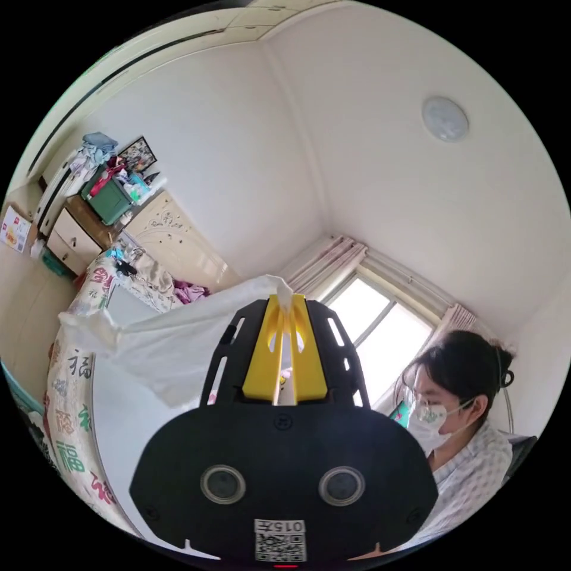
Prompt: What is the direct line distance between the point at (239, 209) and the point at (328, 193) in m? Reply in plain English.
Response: The distance separating the point at (239, 209) and the point at (328, 193) is roughly 1.35 meters.

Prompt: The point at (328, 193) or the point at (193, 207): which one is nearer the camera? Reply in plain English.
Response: In this photo, of the point at (328, 193) and the point at (193, 207), the one closer to the camera is the point at (193, 207).

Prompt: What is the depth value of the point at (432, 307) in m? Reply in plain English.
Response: The point at (432, 307) has a depth from the camera of 1.77 meters.

